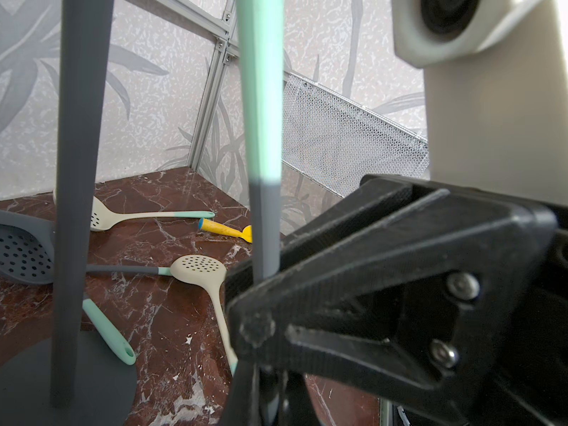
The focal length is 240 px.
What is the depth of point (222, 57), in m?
0.69
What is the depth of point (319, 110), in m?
0.63
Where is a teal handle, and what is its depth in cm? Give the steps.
Pixel: (193, 213)
Opposite edges: (173, 213), (214, 214)
Apparent span = sqrt((214 - 173)^2 + (214 - 213)^2) = 41 px
Real span: about 10.1 cm
Depth = focal length * real span / apparent span = 240 * 10.1 / 41 = 59.1 cm
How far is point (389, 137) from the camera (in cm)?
57.2
